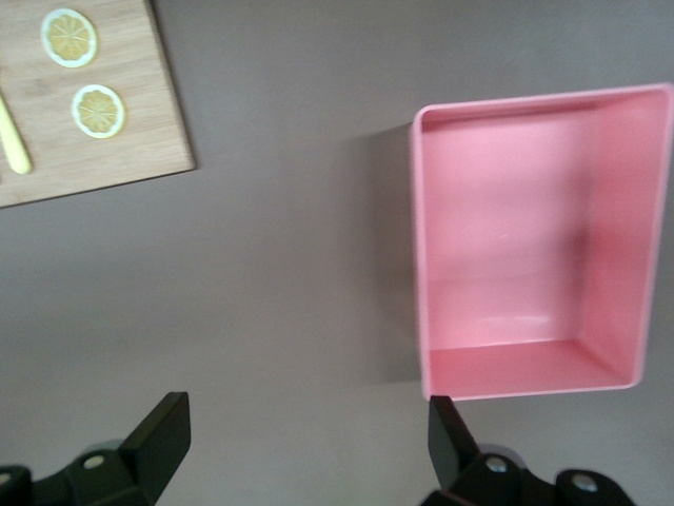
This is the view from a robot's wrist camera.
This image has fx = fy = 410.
> Depth estimate for pixel (393, 174), please. Answer in meters. Digits only.
0.495
> I'd like the distance from the camera to pixel (589, 414). Answer in meters. Digits only.
0.582
> Locate the bin with one point.
(506, 253)
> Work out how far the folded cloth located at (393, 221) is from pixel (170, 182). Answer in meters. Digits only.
Folded cloth not found
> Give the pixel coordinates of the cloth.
Not in the image
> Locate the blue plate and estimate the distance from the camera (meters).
No blue plate in this image
